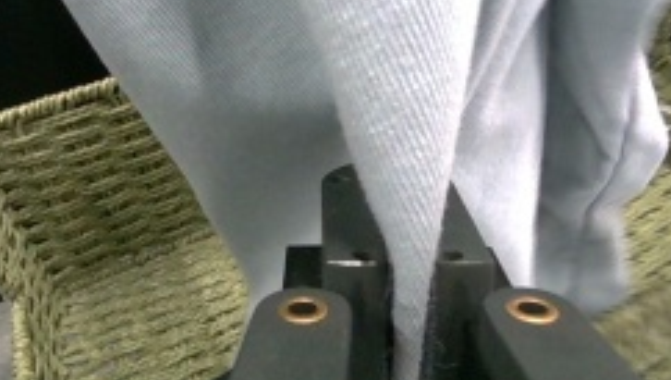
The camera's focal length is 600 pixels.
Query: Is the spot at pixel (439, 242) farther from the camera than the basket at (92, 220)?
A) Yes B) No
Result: B)
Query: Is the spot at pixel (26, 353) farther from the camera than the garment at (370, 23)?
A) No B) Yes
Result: B)
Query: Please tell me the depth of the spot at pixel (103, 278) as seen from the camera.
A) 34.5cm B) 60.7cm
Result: A)
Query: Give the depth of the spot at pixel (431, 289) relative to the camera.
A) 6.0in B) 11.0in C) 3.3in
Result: C)
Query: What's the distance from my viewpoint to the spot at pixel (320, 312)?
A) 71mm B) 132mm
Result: A)
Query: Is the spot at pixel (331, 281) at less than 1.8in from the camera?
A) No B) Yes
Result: A)
